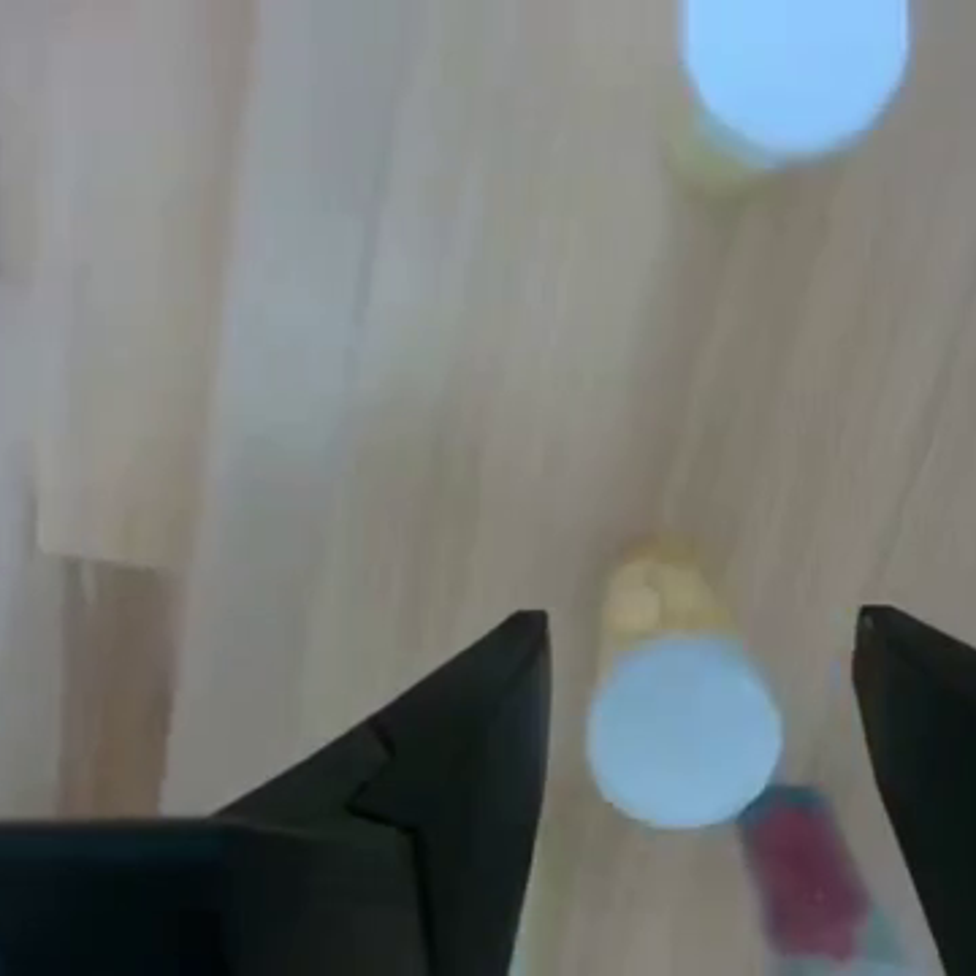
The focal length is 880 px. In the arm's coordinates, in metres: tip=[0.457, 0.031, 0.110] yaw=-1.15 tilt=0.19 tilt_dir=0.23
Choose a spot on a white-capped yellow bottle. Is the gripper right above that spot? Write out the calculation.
White-capped yellow bottle: at (679, 711)
Where the gripper would land: (697, 634)
Error right in the image: about -0.002 m
Error up in the image: about -0.010 m
Image right, in the arm's axes = (cos(yaw), sin(yaw)) = (cos(-1.15), sin(-1.15)) = (0.408, -0.913)
Image up, in the arm's axes = (-sin(yaw), cos(yaw)) = (0.913, 0.408)
Move = error right * image right + error up * image up = -0.002 * (0.408, -0.913) + (-0.010) * (0.913, 0.408) = (-0.010, -0.002) m
Goal = tip + move = (0.457, 0.031) + (-0.010, -0.002) = (0.447, 0.029) m
Length of the move = sqrt((-0.010)^2 + (-0.002)^2) = 0.010 m
Lined up (within 0.02 m)? 0.010 < 0.02, so yes
